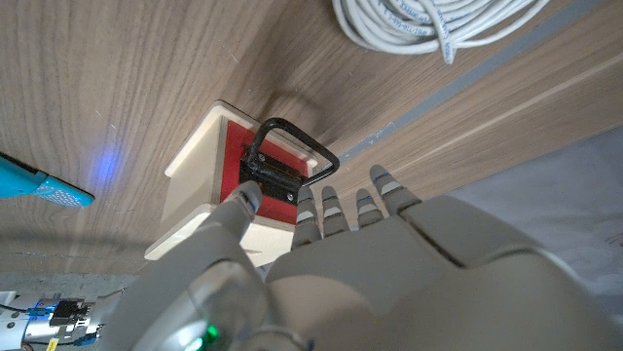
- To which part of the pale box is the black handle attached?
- To its red panel
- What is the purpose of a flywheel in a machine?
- A flywheel stores rotational energy and helps to keep a machine's speed steady.
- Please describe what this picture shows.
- A grey robotic hand reaches toward a small pale box with a red panel and a black handle on a wood-grain surface, with a coiled white cable and a blue object nearby.
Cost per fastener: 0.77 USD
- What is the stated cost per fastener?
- The stated cost per fastener is 0.77 USD.
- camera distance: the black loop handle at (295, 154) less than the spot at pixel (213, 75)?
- no
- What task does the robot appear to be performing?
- The robot appears to be reaching for the handle of the box.
